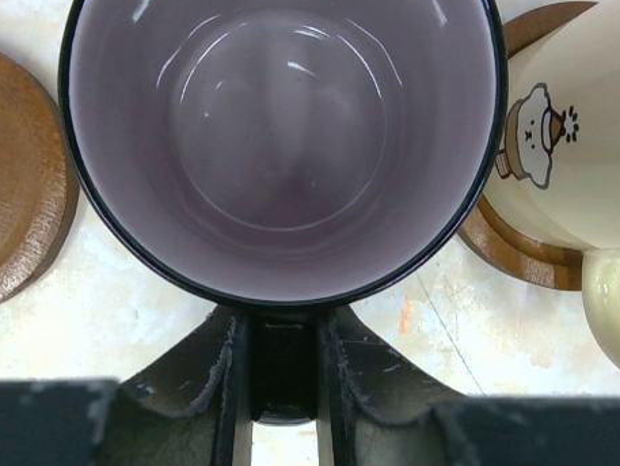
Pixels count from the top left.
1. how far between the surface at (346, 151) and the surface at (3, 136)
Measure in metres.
Around 0.132 metres.
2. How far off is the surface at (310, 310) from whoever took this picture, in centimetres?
Maybe 10.4 centimetres.
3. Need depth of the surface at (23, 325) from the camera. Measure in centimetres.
The depth is 20.2 centimetres.
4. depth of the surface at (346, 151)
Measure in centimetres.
Looks like 14.7 centimetres.
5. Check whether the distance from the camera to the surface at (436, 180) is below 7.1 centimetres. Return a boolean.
False
